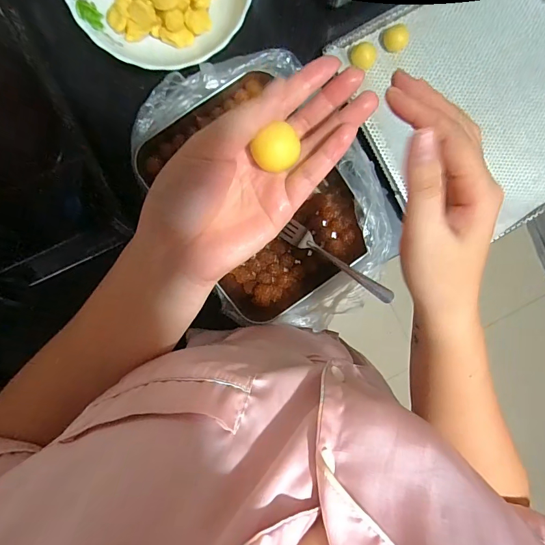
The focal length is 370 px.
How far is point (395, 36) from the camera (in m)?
0.443
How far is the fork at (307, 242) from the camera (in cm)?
45.1
